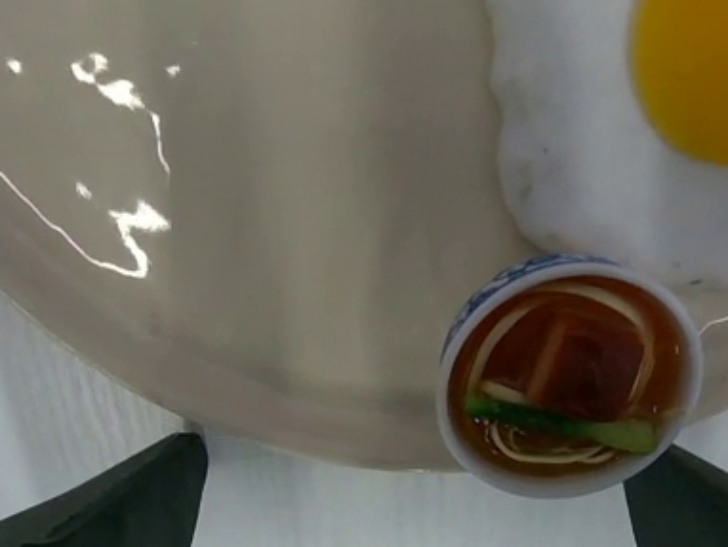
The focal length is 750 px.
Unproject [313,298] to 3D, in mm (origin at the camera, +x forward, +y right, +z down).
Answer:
(136, -9, 5)

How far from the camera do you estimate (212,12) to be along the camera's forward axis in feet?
0.394

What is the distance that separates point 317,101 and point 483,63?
27 mm

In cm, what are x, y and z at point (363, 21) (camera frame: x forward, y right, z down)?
(11.9, 0.0, -3.8)

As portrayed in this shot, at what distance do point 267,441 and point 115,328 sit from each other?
0.035 meters

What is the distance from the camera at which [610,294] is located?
0.346ft

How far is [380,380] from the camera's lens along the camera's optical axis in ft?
0.464

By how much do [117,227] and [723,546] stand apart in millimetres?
109

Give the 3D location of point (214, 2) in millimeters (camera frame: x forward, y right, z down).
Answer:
(120, -22, -41)

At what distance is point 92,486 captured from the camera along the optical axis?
0.370 feet

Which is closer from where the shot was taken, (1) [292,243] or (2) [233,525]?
(1) [292,243]

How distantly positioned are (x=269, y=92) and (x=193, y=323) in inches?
1.75

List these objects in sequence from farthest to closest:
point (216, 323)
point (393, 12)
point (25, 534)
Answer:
point (216, 323)
point (393, 12)
point (25, 534)

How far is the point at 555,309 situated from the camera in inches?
4.21

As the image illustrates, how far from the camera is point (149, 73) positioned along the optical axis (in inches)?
4.84

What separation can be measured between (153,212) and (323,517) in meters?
0.071

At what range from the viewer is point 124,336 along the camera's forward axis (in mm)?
141

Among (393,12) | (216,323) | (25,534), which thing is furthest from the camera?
(216,323)

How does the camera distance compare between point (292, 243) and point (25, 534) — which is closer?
point (25, 534)

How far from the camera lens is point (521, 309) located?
0.352 feet

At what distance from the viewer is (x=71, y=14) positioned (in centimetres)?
12.1

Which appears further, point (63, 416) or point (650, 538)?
point (63, 416)
